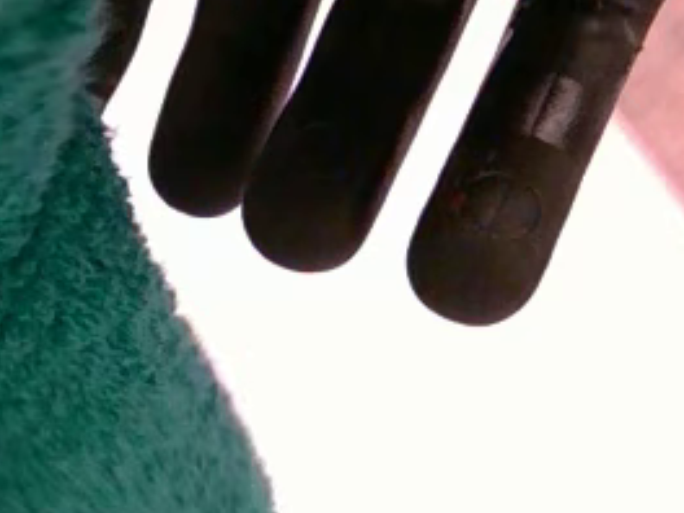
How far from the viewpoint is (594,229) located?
57.1cm

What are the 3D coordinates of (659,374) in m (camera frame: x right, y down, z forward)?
(0.152, 0.058, 0.530)

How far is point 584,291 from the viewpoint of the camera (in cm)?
52.6

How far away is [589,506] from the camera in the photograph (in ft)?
1.409

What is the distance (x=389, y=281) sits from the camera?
1.395 feet

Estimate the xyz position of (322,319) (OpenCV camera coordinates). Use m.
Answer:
(-0.008, 0.024, 0.384)

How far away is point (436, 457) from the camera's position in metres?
0.385

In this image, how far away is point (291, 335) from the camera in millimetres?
369

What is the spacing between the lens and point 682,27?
649 millimetres

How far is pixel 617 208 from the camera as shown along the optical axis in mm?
605

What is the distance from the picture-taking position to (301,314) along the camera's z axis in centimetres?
37.9
